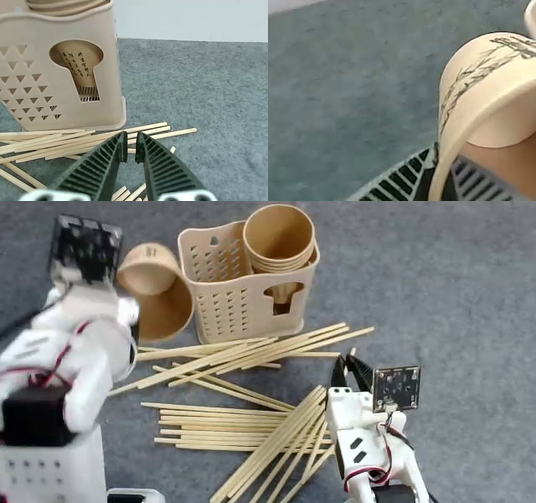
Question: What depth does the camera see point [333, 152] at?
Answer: Along the camera's viewing axis, point [333, 152] is 40.3 centimetres out.

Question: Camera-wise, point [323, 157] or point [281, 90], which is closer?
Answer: From the camera's viewpoint, the closer of point [323, 157] and point [281, 90] is point [323, 157].

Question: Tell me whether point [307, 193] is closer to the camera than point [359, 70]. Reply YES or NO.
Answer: YES

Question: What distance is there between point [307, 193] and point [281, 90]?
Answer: A straight line from point [307, 193] to point [281, 90] would be 13.6 centimetres long.

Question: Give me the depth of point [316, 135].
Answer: Point [316, 135] sits 42.1 centimetres from the camera.

